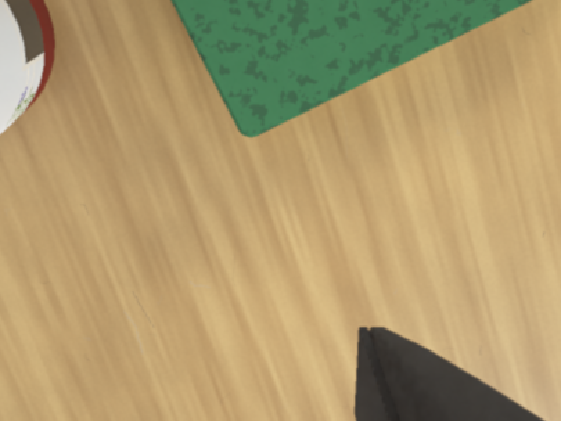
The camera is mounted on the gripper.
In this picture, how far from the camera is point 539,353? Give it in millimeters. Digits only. 266
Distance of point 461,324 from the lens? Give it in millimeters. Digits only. 261
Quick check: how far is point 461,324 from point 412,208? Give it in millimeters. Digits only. 43
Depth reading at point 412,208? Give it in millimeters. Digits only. 247
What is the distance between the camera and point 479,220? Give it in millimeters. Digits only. 250
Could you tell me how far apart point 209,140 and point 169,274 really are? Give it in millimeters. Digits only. 44
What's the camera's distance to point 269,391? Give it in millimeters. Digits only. 265
